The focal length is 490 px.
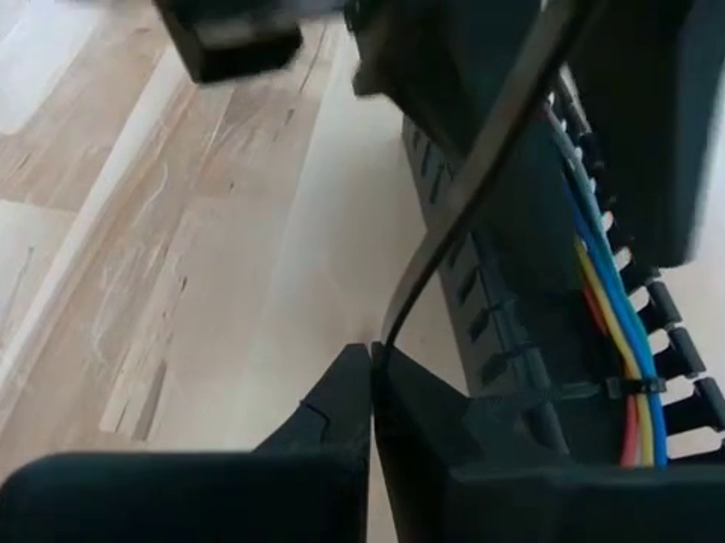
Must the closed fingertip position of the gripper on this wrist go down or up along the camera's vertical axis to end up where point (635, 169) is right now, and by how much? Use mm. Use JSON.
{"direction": "up", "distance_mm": 45}

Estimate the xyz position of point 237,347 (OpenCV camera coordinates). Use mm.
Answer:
(-45, 28, 175)

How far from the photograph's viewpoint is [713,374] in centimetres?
18.4

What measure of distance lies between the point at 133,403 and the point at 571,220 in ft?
0.483

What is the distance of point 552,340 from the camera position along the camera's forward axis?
0.135 meters

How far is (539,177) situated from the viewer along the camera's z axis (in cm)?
11.8

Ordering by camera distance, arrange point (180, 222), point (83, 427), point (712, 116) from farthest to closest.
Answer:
1. point (180, 222)
2. point (83, 427)
3. point (712, 116)

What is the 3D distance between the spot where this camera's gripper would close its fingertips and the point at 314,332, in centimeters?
7.3

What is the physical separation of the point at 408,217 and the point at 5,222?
16.9cm

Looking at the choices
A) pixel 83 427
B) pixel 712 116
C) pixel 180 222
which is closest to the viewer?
pixel 712 116

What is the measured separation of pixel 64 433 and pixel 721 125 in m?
0.309

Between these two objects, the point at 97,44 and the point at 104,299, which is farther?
the point at 97,44

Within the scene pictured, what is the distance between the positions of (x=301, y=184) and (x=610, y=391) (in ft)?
0.457

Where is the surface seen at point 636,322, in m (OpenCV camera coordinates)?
(0.070, 0.013, 0.132)

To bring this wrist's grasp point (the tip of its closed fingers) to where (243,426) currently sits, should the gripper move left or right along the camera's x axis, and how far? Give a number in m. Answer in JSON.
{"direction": "left", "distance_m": 0.041}

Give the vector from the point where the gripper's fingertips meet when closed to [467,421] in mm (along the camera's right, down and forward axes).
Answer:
(13, 2, -40)

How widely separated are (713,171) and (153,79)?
26.6 cm

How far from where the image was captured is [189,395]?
16.5 centimetres

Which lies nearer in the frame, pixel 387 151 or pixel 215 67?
pixel 215 67

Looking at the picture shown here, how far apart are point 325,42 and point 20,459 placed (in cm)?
23.0

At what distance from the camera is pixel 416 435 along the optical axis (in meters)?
0.070

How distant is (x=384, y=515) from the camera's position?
0.501ft

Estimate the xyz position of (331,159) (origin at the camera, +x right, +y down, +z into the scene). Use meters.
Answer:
(-0.014, -0.050, 0.219)

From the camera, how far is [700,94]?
11.7 centimetres

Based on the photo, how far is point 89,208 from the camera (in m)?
0.198

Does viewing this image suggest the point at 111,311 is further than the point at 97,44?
No

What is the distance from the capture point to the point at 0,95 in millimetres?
225
